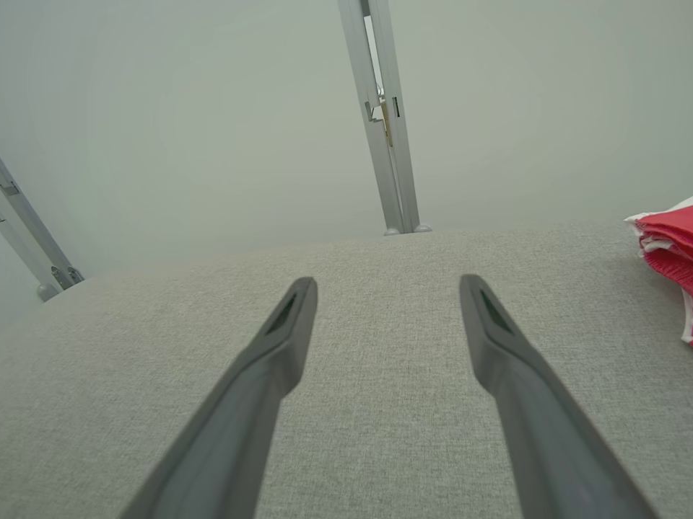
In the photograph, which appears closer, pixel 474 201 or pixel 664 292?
pixel 664 292

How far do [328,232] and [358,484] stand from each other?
0.660 meters

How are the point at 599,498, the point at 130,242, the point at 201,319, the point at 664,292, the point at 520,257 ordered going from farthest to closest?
the point at 130,242, the point at 201,319, the point at 520,257, the point at 664,292, the point at 599,498

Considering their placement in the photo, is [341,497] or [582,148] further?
[582,148]

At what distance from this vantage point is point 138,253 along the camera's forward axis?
102.4 cm

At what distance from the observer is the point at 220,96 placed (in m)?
0.729

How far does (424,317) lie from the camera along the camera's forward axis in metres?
0.297

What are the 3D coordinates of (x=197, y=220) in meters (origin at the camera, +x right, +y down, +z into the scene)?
(-0.368, -0.096, 0.911)

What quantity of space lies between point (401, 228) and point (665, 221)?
22.22 inches

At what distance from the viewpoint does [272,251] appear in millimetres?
509

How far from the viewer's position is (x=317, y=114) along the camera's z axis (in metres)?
0.699

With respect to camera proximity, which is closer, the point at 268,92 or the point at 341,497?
the point at 341,497

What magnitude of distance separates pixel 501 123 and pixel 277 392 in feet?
2.211

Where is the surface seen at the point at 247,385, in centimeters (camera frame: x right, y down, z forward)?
(-2.0, 2.5, 7.4)

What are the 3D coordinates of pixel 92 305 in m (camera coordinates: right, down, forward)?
(-0.340, 0.061, 0.496)

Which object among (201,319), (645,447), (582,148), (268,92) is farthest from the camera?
(268,92)

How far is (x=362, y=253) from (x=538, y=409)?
372 millimetres

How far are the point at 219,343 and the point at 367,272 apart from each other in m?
0.160

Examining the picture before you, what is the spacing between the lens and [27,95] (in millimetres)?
843

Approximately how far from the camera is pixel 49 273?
1.054 metres

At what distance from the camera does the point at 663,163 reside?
57.9cm

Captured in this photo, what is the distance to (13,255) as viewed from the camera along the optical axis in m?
0.968

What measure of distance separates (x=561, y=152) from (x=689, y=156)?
214 mm
